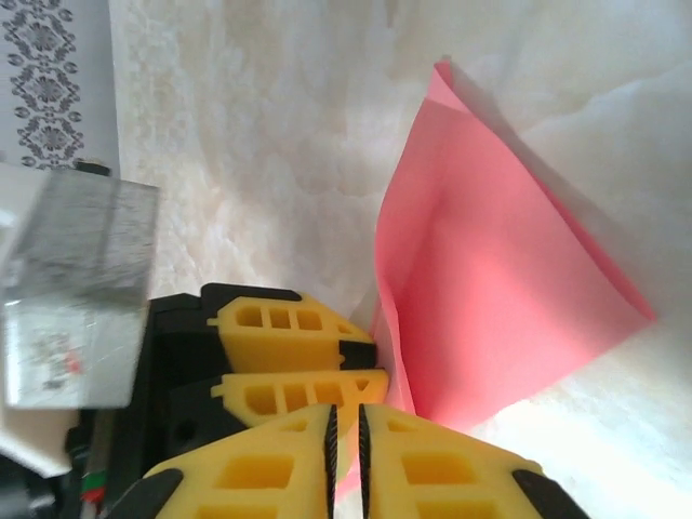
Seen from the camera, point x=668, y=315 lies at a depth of 4 in.
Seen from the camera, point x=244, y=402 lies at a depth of 5 in.
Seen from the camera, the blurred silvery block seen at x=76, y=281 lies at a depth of 3 in.
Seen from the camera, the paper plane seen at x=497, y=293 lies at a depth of 5 in.
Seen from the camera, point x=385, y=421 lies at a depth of 3 in.
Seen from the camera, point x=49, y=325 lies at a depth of 3 in.
